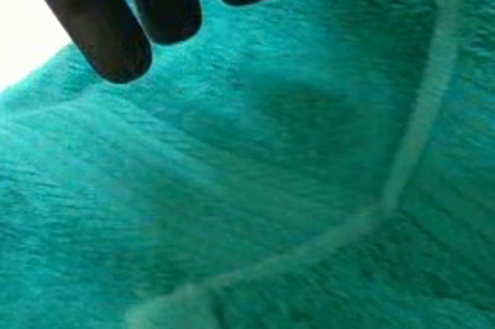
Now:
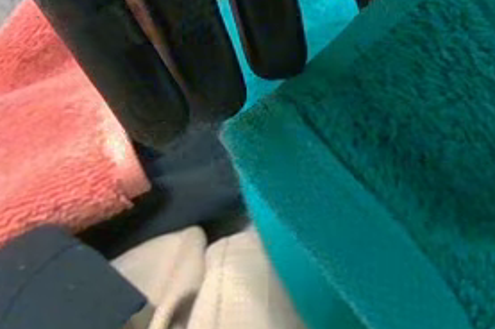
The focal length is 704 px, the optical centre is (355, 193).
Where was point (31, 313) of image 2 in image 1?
out of view
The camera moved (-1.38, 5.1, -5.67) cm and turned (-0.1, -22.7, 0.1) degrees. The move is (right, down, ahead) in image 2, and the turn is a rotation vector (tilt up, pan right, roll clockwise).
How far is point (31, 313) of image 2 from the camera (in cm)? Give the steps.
Same point in image 1: out of view, so can't triangulate
Estimated depth ≈ 22.1 cm
